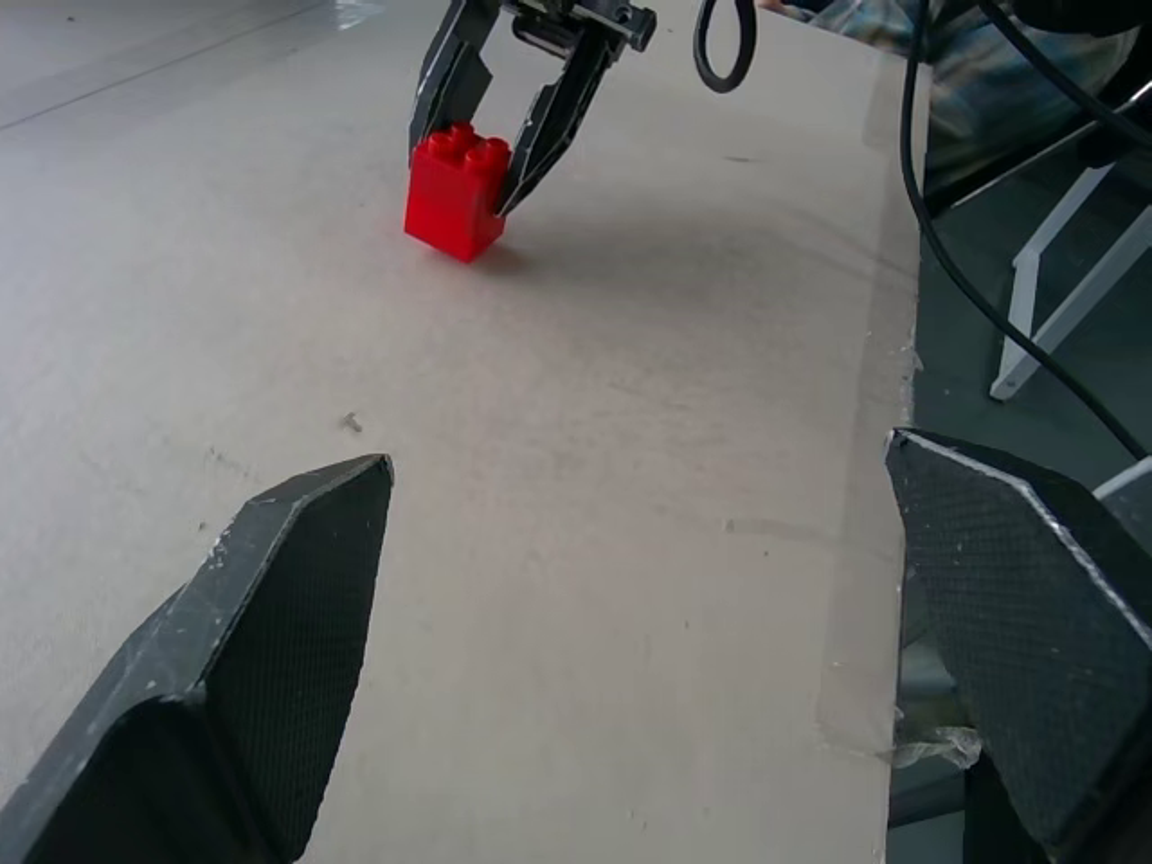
Tip to tip, the red cube measures about 4.8 cm.
From where the picture was taken, the red cube is about 25.4 cm away.
Edge to edge, the red cube spans 3.3 cm.
